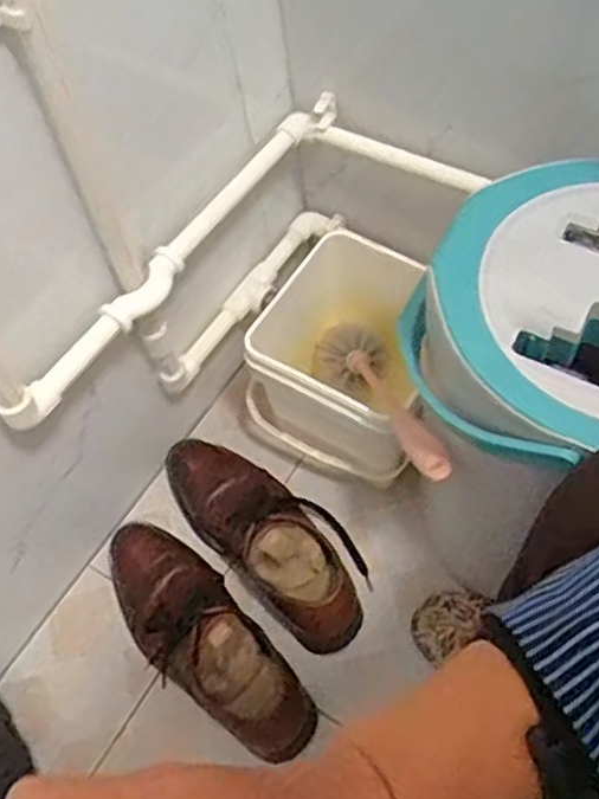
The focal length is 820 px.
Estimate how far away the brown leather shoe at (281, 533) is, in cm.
86.8
